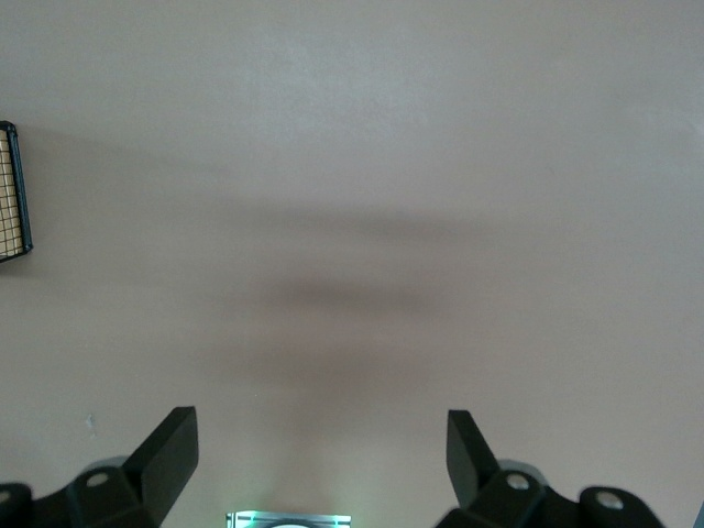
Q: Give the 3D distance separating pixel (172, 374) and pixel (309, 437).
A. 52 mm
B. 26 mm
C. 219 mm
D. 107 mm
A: C
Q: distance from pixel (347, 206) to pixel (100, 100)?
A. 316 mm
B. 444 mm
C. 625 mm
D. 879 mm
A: A
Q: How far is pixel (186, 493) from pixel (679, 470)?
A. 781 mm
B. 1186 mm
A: A
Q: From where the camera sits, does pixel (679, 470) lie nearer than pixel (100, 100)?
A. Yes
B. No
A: B
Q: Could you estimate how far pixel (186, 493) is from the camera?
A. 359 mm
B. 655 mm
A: B
